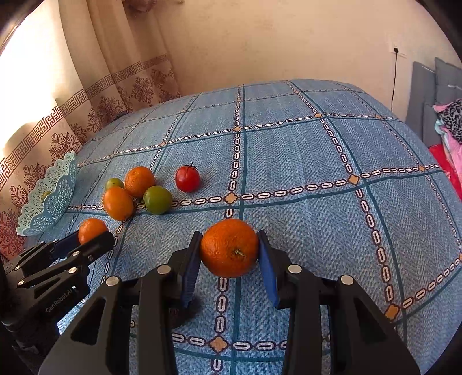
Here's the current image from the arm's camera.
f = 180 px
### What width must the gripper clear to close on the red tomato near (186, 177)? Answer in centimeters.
2.6 cm

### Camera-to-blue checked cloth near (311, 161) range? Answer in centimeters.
17.9 cm

